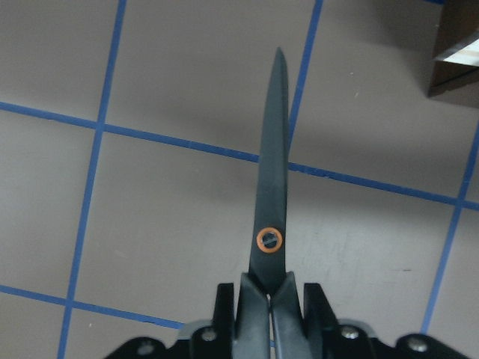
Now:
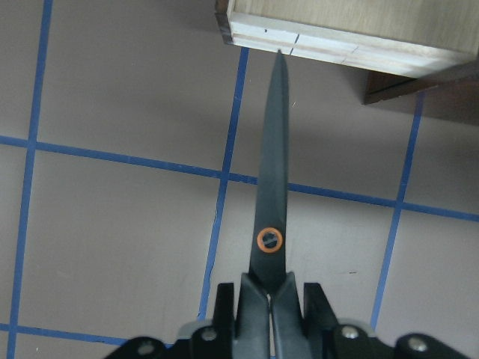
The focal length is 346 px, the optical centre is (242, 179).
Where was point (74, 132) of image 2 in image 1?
[140, 116]
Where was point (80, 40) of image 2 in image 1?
[150, 28]
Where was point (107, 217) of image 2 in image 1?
[166, 200]
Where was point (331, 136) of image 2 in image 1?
[392, 129]
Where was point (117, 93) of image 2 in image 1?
[182, 80]
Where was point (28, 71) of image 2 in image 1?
[101, 56]
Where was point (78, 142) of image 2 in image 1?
[143, 126]
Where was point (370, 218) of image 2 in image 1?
[429, 215]
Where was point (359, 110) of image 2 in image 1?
[423, 104]
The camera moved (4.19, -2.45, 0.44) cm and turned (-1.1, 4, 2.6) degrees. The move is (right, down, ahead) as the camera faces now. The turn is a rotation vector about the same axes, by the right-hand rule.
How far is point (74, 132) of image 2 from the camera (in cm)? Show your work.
Match in image 1: (140, 116)
Lens distortion: small
Corrected for the turn = (140, 116) rotated by (1.1, -4, -2.6) degrees = (110, 113)
Shift in x = 110 - 74 = 36 px
Pixels from centre = 110 - 242 = -132 px
Depth = (focal length * move right - pixels from centre * move ahead) / shift = (346 * 4.19 - (-132) * 0.44) / 36 = (1449.74 - (-58.08)) / 36 = 1507.82 / 36 = 41.9 cm
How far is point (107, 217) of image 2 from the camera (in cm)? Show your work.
Match in image 1: (166, 200)
Lens distortion: small
Corrected for the turn = (166, 200) rotated by (1.1, -4, -2.6) degrees = (141, 198)
Shift in x = 141 - 107 = 34 px
Pixels from centre = 141 - 242 = -101 px
Depth = (focal length * move right - pixels from centre * move ahead) / shift = (346 * 4.19 - (-101) * 0.44) / 34 = (1449.74 - (-44.44)) / 34 = 1494.18 / 34 = 43.9 cm
